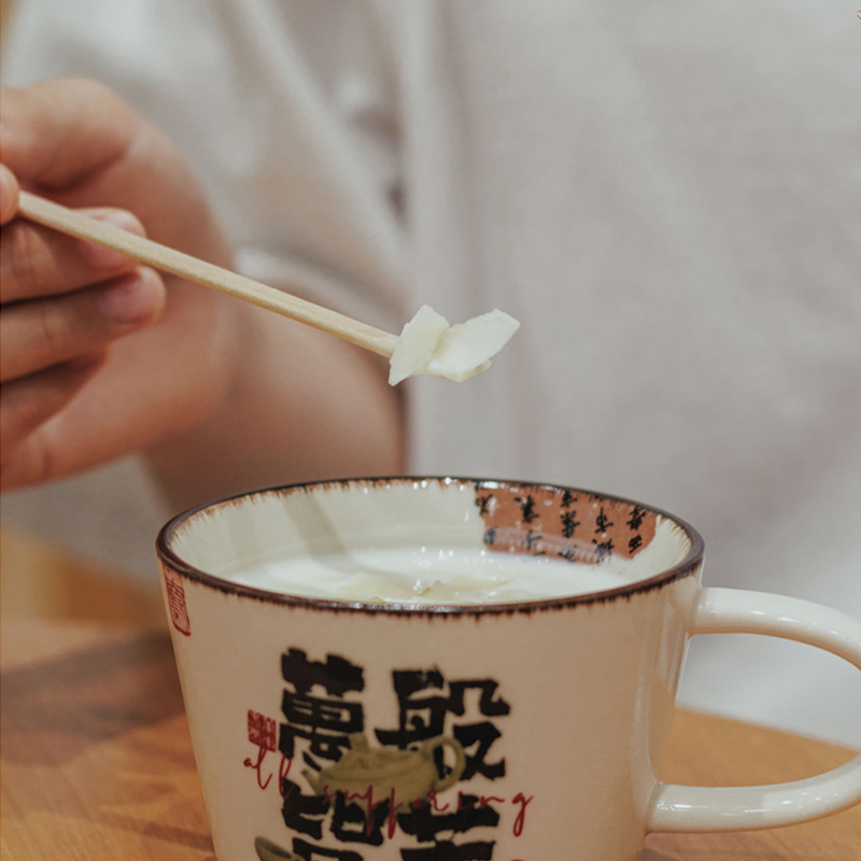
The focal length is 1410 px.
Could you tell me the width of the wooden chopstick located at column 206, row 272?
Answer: 4 mm
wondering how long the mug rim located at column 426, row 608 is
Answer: 87 mm
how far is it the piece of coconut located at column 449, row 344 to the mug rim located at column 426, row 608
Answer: 85 mm
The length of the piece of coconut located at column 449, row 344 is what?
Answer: 26 mm
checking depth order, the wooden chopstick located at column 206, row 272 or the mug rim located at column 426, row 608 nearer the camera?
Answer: the mug rim
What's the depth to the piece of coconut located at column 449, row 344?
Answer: 289 mm
